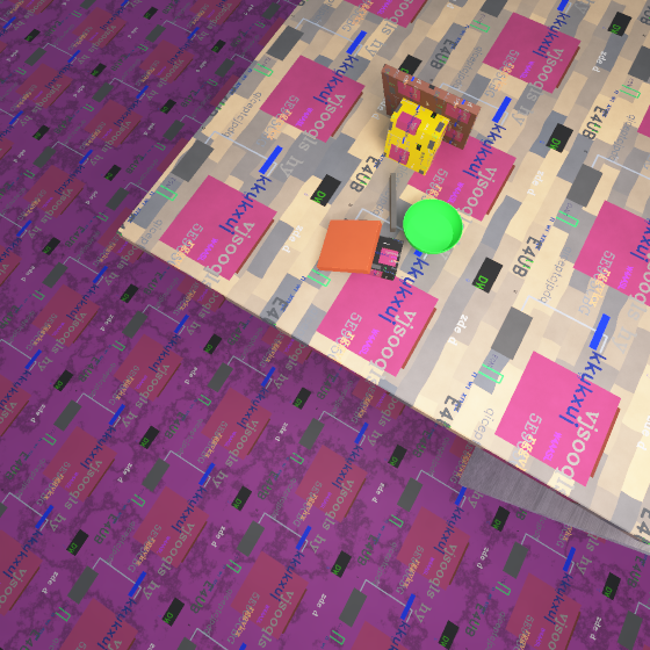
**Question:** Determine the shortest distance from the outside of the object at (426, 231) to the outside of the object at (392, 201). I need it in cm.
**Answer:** 1.2

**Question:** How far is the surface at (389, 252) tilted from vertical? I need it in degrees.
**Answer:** 90

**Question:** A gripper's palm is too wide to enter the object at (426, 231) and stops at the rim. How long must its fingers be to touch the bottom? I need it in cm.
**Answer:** 2.3

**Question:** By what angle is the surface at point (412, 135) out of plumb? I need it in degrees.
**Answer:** 0

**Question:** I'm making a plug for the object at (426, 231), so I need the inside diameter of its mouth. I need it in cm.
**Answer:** 9.6

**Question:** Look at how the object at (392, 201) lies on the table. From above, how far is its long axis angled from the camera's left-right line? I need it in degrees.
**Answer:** 88

